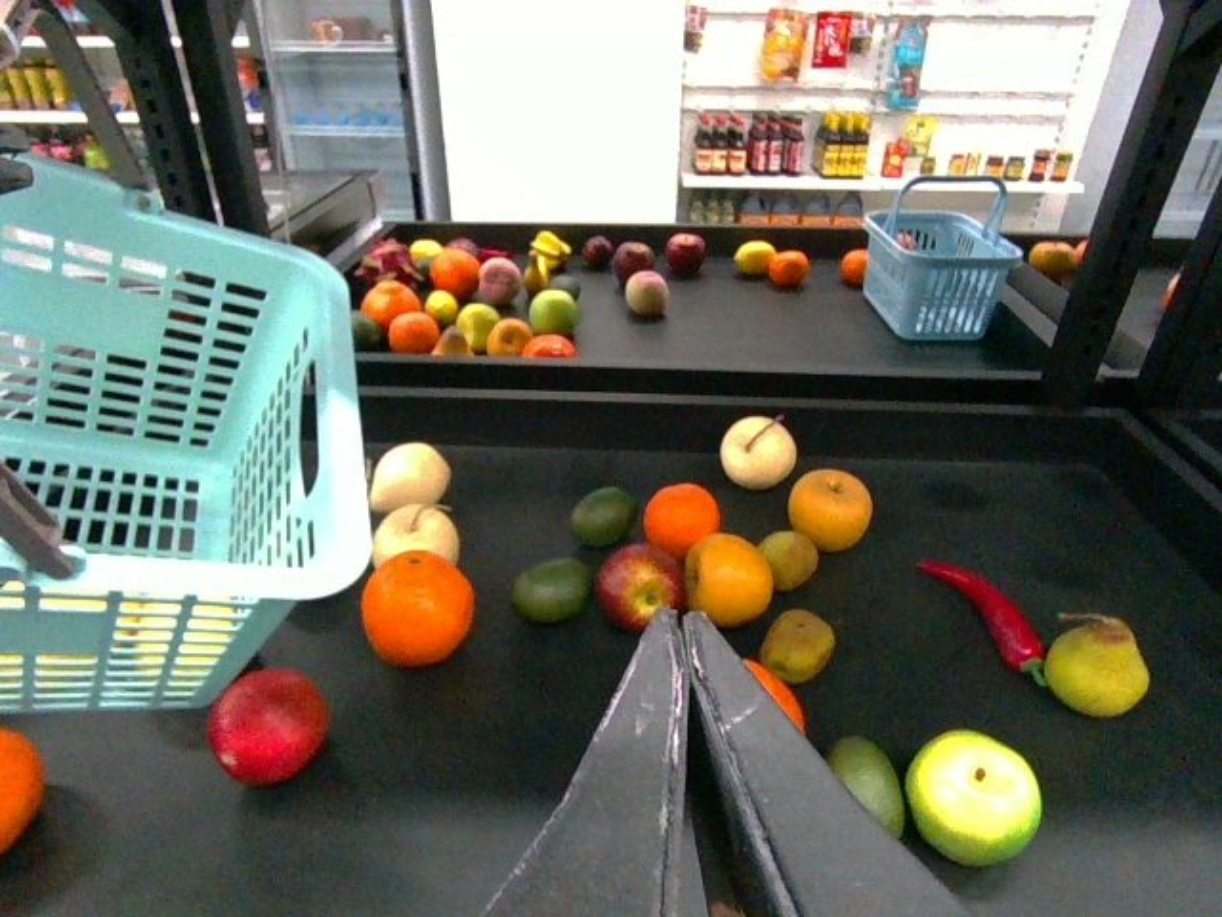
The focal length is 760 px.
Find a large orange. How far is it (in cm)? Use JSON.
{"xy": [417, 600], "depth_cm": 63.5}
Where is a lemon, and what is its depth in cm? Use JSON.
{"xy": [753, 256], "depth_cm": 155.1}
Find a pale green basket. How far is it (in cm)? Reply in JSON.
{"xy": [172, 342], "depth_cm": 53.2}
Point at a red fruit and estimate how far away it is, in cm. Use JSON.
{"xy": [270, 717], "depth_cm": 54.7}
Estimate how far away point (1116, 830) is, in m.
0.540
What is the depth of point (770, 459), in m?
0.881
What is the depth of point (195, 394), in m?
0.564
